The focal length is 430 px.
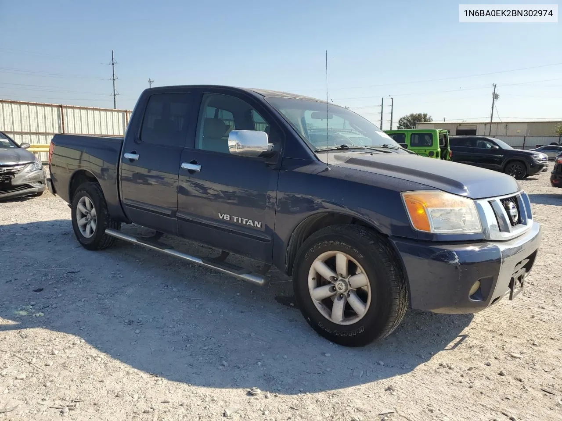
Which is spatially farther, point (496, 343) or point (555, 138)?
point (555, 138)

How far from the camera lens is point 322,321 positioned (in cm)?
316

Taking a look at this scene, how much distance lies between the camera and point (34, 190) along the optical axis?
870 centimetres

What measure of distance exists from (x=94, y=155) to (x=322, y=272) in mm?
3273

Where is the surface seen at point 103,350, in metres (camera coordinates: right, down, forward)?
(-1.24, 0.97, 2.99)

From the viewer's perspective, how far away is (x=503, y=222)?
2932mm

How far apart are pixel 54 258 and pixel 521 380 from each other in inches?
186

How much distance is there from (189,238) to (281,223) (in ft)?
3.89

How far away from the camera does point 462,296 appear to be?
2.70m

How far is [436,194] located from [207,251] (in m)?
3.27

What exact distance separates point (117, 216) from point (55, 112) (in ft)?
58.6

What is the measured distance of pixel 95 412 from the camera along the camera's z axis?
2.33 metres

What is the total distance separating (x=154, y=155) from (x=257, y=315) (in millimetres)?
1904

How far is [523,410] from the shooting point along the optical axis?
7.97 ft

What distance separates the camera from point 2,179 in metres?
8.20

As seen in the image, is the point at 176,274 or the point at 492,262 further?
the point at 176,274

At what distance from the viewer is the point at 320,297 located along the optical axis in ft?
10.3

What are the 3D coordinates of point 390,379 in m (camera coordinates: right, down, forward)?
(0.70, 1.08, 2.74)

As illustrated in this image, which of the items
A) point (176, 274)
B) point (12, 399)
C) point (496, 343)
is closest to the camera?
point (12, 399)

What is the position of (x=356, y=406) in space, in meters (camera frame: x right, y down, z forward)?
(0.43, 1.12, 2.45)

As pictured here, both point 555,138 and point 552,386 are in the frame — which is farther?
point 555,138

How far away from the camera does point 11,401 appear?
7.85 feet

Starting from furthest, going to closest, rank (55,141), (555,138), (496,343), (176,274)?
1. (555,138)
2. (55,141)
3. (176,274)
4. (496,343)
